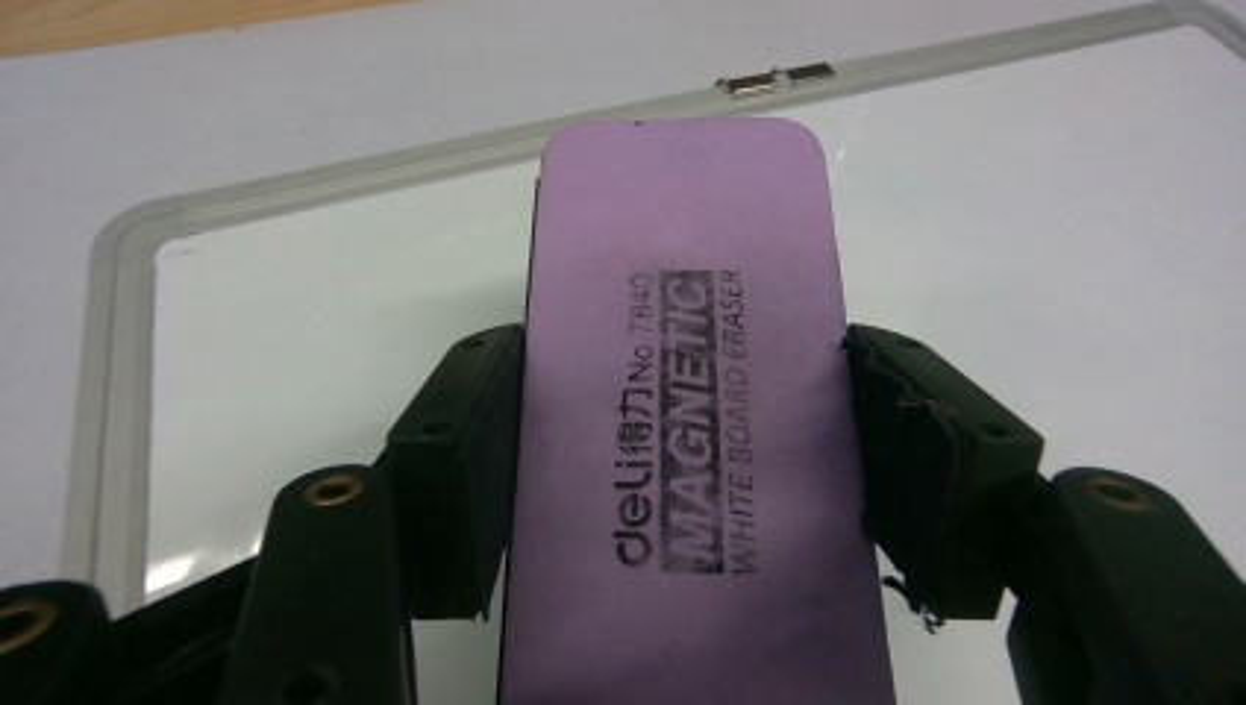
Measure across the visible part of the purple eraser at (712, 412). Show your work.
Actual size ≈ 4.4 cm
Edge pixels: (524, 412), (850, 412)
Size in pixels = 850 - 524 = 326 px
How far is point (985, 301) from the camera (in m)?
0.197
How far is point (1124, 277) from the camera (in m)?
0.203
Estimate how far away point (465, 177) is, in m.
0.216
